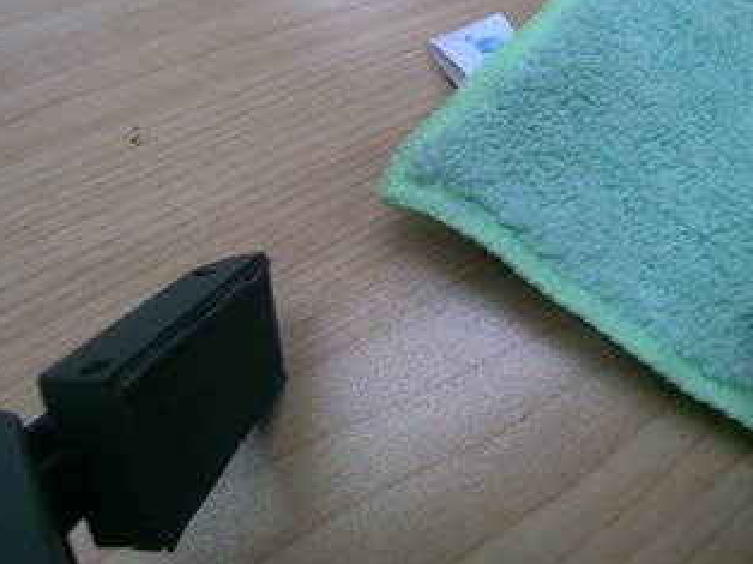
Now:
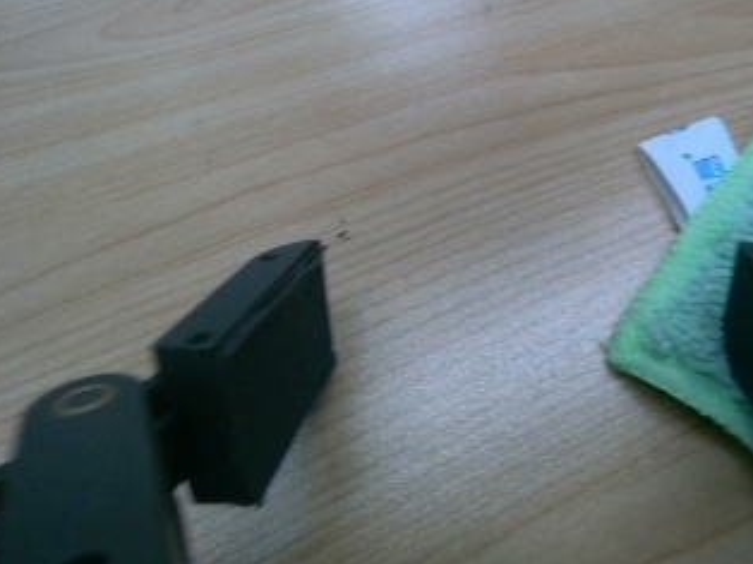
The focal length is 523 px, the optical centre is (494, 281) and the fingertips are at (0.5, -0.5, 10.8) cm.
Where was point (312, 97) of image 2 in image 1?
[113, 16]
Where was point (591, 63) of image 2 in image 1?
out of view
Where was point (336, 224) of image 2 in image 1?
[130, 131]
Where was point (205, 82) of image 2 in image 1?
out of view
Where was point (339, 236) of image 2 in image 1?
[132, 141]
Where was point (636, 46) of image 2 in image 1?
out of view
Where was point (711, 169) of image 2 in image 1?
[491, 45]
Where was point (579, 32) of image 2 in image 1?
out of view
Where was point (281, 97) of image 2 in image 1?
[80, 18]
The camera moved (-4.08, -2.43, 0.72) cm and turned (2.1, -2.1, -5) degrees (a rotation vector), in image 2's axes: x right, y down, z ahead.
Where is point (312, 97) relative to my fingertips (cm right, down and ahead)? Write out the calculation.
In image 1: (113, 16)
Lens distortion: small
Corrected for the turn = (113, 16) rotated by (-2.1, 2.1, 5) degrees = (171, 16)
Parallax in x = 171 - 312 = -141 px
Pixels from centre = 171 - 494 = -323 px
Depth = (focal length * move right - pixels from centre * move ahead) / parallax = (523 * (-4.08) - (-323) * 0.72) / (-141) = (-2133.84 - (-232.56)) / (-141) = -1901.28 / (-141) = 13.5 cm
Right of the camera = (x - centre x) * depth / focal length = (312 - 494) * 13.5 / 523 = -4.7 cm
Down from the camera = (y - centre y) * depth / focal length = (97 - 281) * 13.5 / 523 = -4.7 cm
From the fingertips = (right, down, depth) - fingertips = (-4.7, -4.7, 13.5) - (0.5, -0.5, 10.8) = (-5.2, -4.2, 2.7) cm
Is that point where the fingertips would close? no
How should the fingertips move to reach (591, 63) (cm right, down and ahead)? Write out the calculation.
In image 1: out of view, so can't triangulate
Estimated depth: about 13.8 cm
Right of the camera = (x - centre x) * depth / focal length = (591 - 494) * 13.8 / 523 = 2.6 cm
Down from the camera = (y - centre y) * depth / focal length = (63 - 281) * 13.8 / 523 = -5.8 cm
From the fingertips = (right, down, depth) - fingertips = (2.6, -5.8, 13.8) - (0.5, -0.5, 10.8) = (2.1, -5.3, 3.0) cm
Is that point where the fingertips would close? no
